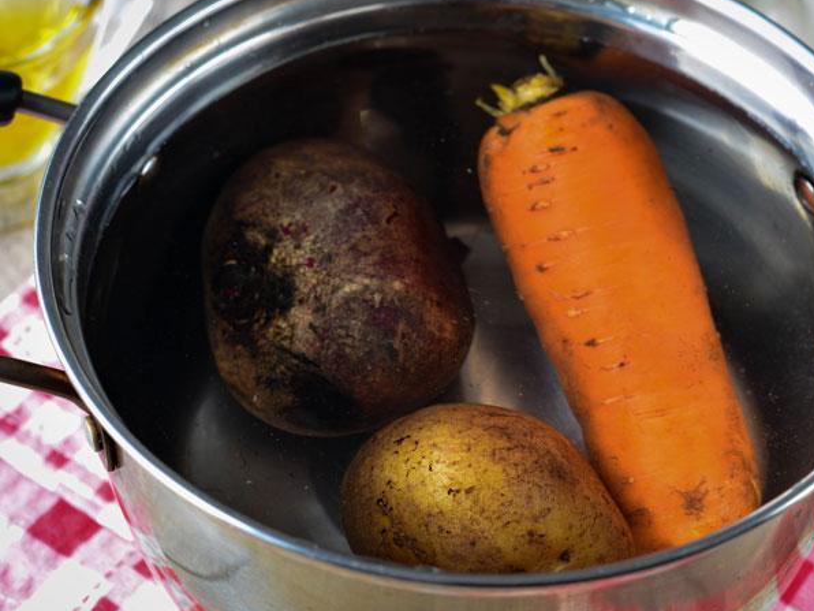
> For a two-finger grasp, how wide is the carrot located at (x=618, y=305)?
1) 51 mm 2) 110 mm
1
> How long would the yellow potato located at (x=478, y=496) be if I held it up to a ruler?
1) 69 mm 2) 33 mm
1
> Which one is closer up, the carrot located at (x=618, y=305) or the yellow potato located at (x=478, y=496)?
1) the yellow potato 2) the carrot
1
